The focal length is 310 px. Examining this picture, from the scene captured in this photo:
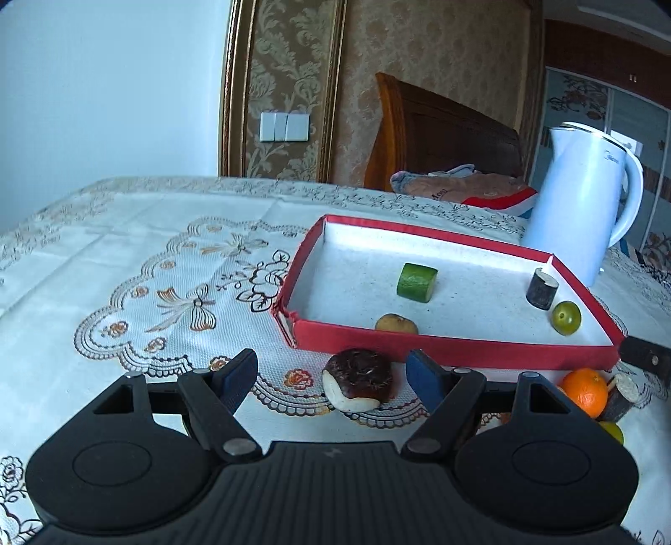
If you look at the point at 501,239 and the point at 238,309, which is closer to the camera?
the point at 238,309

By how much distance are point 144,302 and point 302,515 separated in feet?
0.835

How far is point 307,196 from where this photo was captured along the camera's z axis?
545 millimetres

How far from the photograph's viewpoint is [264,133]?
34.12 inches

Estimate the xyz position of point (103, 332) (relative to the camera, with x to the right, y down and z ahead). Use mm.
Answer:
(-183, 42, 200)

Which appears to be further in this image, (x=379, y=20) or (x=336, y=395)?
(x=379, y=20)

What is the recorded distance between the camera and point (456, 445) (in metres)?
0.063

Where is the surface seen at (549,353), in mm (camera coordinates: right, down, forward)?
(168, 57, 196)

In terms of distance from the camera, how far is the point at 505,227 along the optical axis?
54.1 cm

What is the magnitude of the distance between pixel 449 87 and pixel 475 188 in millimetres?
673

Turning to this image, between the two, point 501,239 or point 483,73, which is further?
point 483,73

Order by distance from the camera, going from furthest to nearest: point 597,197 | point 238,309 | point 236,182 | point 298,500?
point 236,182, point 597,197, point 238,309, point 298,500

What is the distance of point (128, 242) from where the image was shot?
330 mm

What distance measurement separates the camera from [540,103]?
2470 mm

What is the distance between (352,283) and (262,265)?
3.68 inches

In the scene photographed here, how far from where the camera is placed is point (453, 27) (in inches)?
47.31

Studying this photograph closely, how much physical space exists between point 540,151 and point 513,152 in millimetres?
1233

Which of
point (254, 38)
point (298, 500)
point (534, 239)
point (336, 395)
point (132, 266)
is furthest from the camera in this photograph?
point (254, 38)

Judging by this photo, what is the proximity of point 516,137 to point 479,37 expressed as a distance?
3.439 feet

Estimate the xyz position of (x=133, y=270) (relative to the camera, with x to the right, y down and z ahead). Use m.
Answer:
(-0.207, -0.010, 0.281)

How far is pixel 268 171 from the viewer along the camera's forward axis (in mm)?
942

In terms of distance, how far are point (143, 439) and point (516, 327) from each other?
0.301m

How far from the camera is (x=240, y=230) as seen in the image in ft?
1.272
